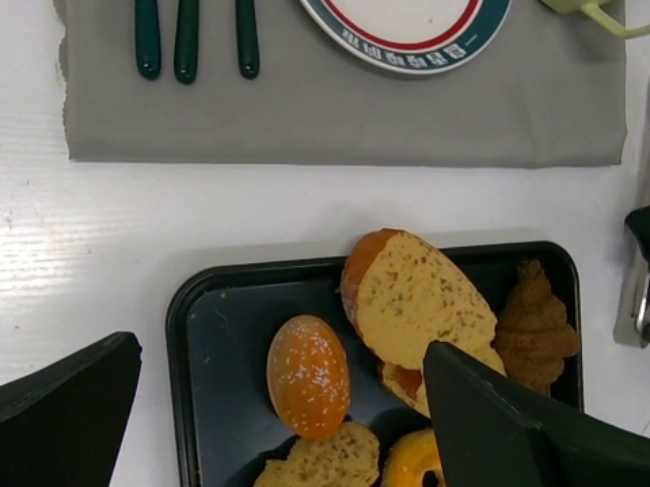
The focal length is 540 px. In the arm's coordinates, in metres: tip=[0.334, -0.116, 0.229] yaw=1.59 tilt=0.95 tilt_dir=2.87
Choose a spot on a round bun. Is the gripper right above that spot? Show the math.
Round bun: at (307, 377)
Going straight down, the gripper lands at: (173, 316)
Offset right in the picture ≈ 0.080 m
Offset up in the picture ≈ -0.039 m
Picture right, in the arm's axes = (cos(yaw), sin(yaw)) = (cos(1.59), sin(1.59)) = (-0.019, 1.000)
Picture up, in the arm's axes = (-sin(yaw), cos(yaw)) = (-1.000, -0.019)
Move = offset right × picture right + offset up × picture up = 0.080 × (-0.019, 1.000) + (-0.039) × (-1.000, -0.019) = (0.037, 0.081) m
Target = tip + move = (0.334, -0.116) + (0.037, 0.081) = (0.371, -0.035) m
Distance to move = √(0.037² + 0.081²) = 0.089 m
Lined up (within 0.02 m)? 0.089 ≥ 0.02, so no
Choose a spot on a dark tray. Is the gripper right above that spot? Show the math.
Dark tray: at (221, 366)
Going straight down, the gripper lands at: (173, 316)
Offset right in the picture ≈ 0.035 m
Offset up in the picture ≈ -0.036 m
Picture right, in the arm's axes = (cos(yaw), sin(yaw)) = (cos(1.59), sin(1.59)) = (-0.019, 1.000)
Picture up, in the arm's axes = (-sin(yaw), cos(yaw)) = (-1.000, -0.019)
Move = offset right × picture right + offset up × picture up = 0.035 × (-0.019, 1.000) + (-0.036) × (-1.000, -0.019) = (0.035, 0.036) m
Target = tip + move = (0.334, -0.116) + (0.035, 0.036) = (0.369, -0.080) m
Distance to move = √(0.035² + 0.036²) = 0.050 m
Lined up (within 0.02 m)? 0.050 ≥ 0.02, so no
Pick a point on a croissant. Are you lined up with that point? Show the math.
Croissant: at (533, 328)
Going straight down, the gripper lands at: (173, 316)
Offset right in the picture ≈ 0.271 m
Offset up in the picture ≈ -0.012 m
Picture right, in the arm's axes = (cos(yaw), sin(yaw)) = (cos(1.59), sin(1.59)) = (-0.019, 1.000)
Picture up, in the arm's axes = (-sin(yaw), cos(yaw)) = (-1.000, -0.019)
Move = offset right × picture right + offset up × picture up = 0.271 × (-0.019, 1.000) + (-0.012) × (-1.000, -0.019) = (0.007, 0.271) m
Target = tip + move = (0.334, -0.116) + (0.007, 0.271) = (0.341, 0.155) m
Distance to move = √(0.007² + 0.271²) = 0.271 m
Lined up (within 0.02 m)? 0.271 ≥ 0.02, so no
